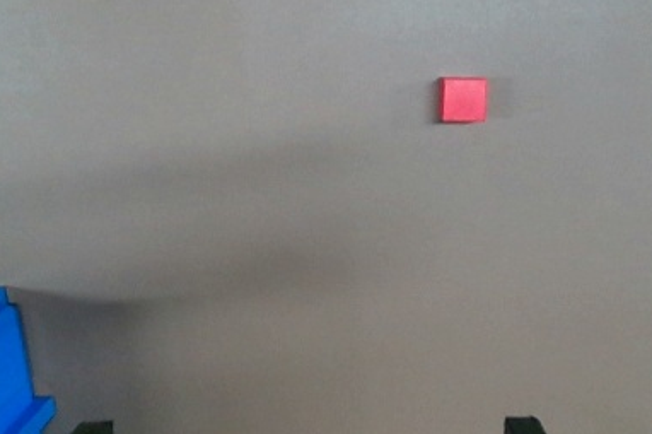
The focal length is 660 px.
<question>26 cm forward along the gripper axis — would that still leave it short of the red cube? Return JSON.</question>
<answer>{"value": true}</answer>
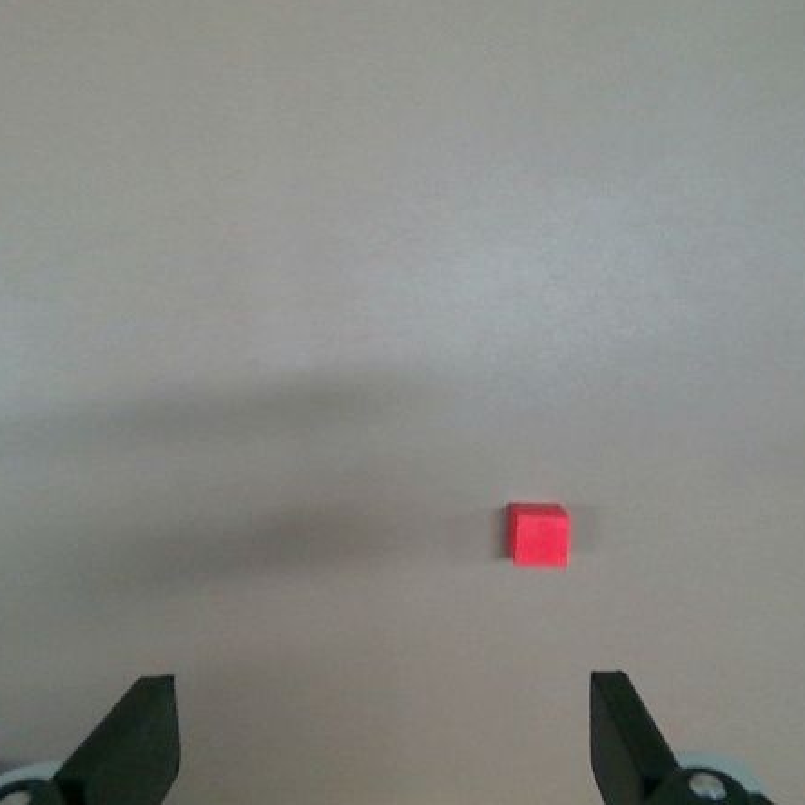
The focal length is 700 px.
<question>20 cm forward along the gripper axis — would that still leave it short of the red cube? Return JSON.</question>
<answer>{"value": true}</answer>
